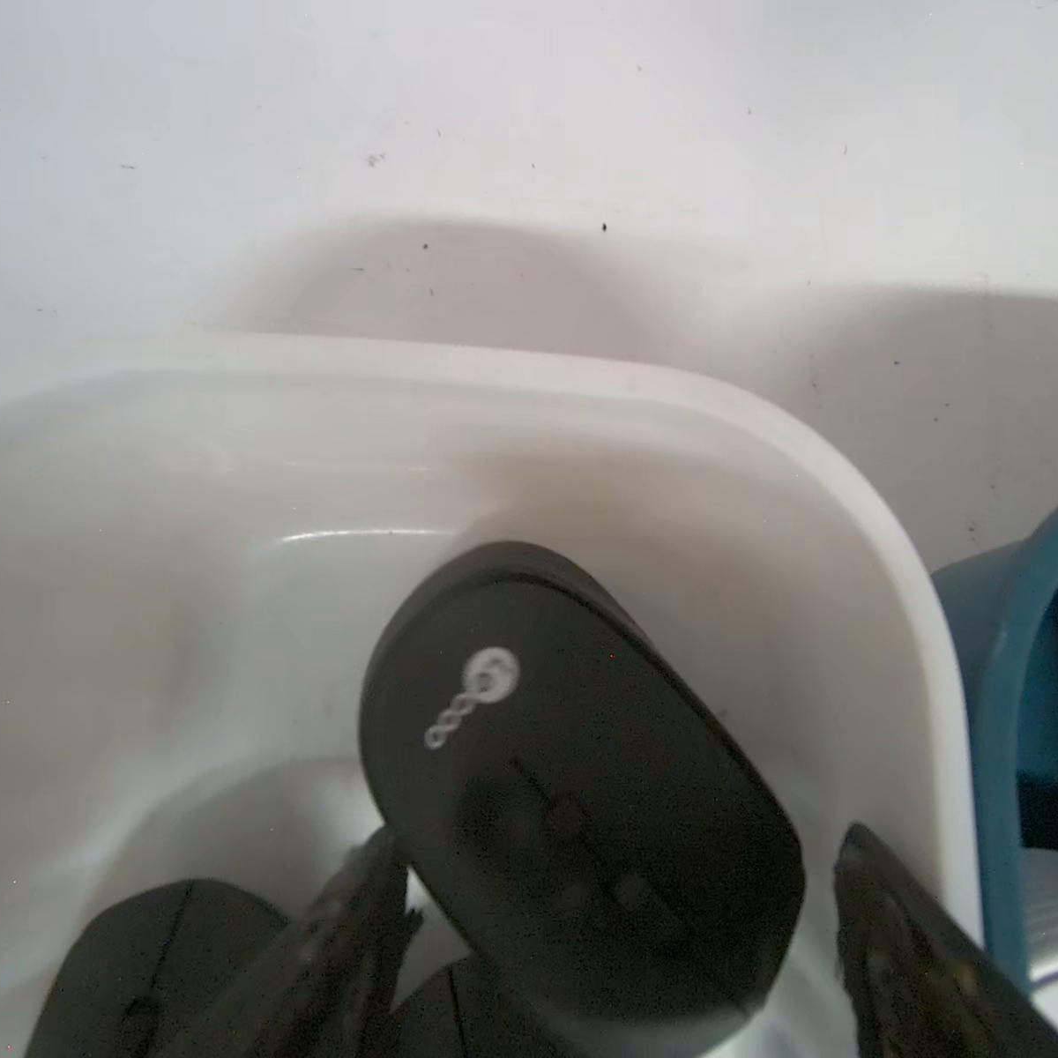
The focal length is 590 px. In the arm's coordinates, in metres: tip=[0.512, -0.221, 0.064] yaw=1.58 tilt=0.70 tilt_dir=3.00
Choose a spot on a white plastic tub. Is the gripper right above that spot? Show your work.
White plastic tub: at (95, 589)
Spot straight below the gripper: (617, 852)
Offset right in the picture ≈ -0.100 m
Offset up in the picture ≈ 0.041 m
Picture right, in the arm's axes = (cos(yaw), sin(yaw)) = (cos(1.58), sin(1.58)) = (-0.009, 1.000)
Picture up, in the arm's axes = (-sin(yaw), cos(yaw)) = (-1.000, -0.009)
Move = offset right * picture right + offset up * picture up = -0.100 * (-0.009, 1.000) + 0.041 * (-1.000, -0.009) = (-0.040, -0.100) m
New position = tip + move = (0.512, -0.221) + (-0.040, -0.100) = (0.472, -0.321) m
Distance to move = sqrt((-0.040)^2 + (-0.100)^2) = 0.108 m
Lined up (within 0.02 m)? 0.108 >= 0.02, so no
